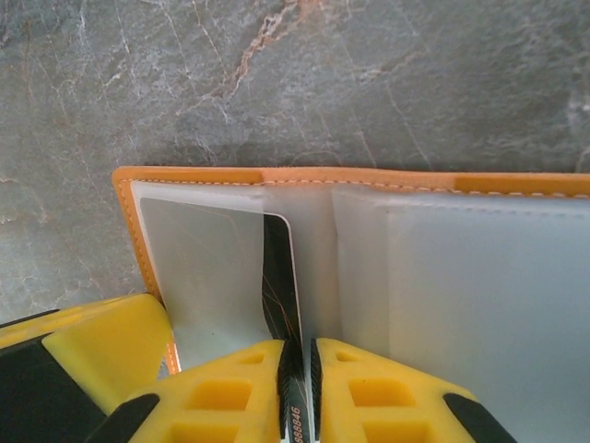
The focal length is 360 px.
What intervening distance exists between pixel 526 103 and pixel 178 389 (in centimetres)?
7.9

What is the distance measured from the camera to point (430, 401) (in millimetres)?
60

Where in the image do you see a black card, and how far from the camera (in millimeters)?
(280, 278), 98 millimeters

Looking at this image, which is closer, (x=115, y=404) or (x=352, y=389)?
(x=352, y=389)

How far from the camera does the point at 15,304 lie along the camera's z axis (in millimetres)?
213

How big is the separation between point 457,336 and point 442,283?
1.2 centimetres

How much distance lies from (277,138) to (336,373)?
0.05 meters

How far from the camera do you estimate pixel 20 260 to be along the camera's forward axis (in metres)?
0.19

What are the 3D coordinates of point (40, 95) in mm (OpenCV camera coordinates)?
(-95, -45, 131)

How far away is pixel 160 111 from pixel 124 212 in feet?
0.12

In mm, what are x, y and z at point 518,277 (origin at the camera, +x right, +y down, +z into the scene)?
(43, 11, 69)

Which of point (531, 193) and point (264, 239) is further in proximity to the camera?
point (264, 239)

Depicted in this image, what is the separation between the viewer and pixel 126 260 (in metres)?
0.14

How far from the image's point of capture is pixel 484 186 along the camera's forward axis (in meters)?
0.07

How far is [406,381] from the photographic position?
67mm

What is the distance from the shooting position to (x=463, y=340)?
78 mm

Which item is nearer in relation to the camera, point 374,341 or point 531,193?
point 531,193

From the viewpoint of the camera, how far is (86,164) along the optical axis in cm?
13.1
